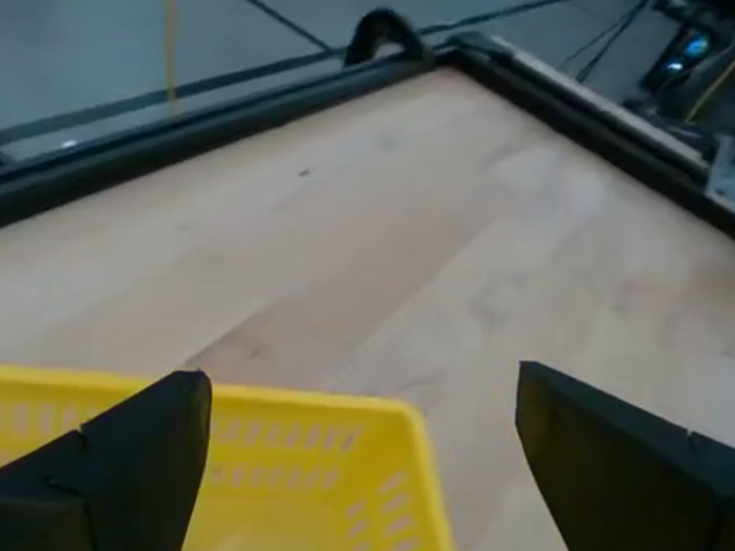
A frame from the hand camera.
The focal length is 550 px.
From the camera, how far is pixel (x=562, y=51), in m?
3.618 m.
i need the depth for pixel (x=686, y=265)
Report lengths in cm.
46.4 cm.
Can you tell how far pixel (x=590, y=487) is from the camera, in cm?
It's 8.6 cm away.
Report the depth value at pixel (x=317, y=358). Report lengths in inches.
About 10.3 in.
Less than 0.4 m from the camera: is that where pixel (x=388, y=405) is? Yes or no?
yes
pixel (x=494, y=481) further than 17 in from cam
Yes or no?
no
